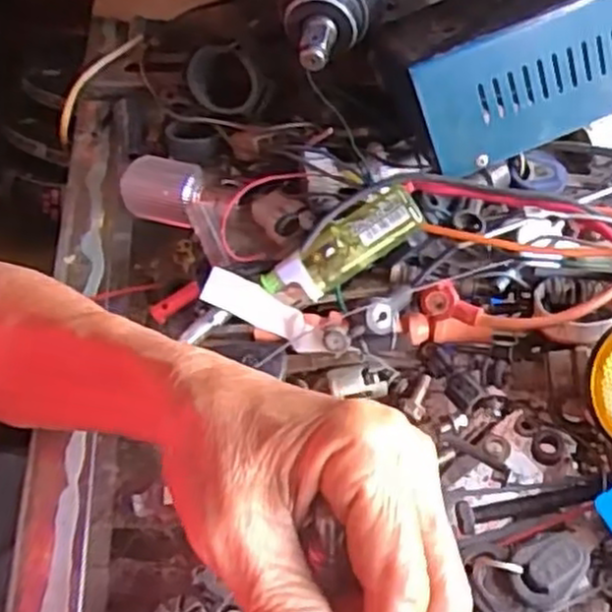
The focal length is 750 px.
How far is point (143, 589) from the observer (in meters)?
0.316

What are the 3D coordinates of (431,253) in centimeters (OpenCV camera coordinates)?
(6.5, -2.7, 38.1)

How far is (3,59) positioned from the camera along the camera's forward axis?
1349mm

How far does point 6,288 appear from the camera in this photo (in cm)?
34.5

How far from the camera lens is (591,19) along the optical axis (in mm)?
328

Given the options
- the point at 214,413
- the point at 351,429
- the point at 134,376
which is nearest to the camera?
the point at 351,429

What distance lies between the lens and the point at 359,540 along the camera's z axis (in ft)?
0.673

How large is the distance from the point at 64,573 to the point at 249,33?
0.321 meters

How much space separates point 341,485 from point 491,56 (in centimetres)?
21.9

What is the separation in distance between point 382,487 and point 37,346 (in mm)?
176

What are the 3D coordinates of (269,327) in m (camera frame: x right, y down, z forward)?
(-0.017, 0.010, 0.359)

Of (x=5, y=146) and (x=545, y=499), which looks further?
(x=5, y=146)

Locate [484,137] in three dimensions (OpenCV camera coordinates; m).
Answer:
(0.087, -0.082, 0.358)

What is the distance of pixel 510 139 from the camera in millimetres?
358

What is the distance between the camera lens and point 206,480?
8.82 inches

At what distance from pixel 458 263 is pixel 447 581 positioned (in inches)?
7.51

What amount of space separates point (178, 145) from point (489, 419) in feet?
0.778

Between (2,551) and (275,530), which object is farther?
(2,551)

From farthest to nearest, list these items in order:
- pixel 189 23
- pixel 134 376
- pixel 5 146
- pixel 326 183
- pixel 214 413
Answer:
pixel 5 146 > pixel 189 23 > pixel 326 183 > pixel 134 376 > pixel 214 413

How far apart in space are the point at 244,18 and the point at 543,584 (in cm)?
38.1

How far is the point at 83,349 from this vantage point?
0.307 meters

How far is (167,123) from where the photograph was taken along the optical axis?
0.450 meters

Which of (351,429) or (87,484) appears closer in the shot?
(351,429)
